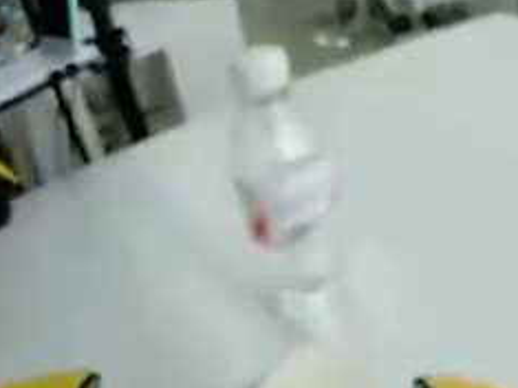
gripper opening for the white cap at pixel <261, 71> (cm): 3
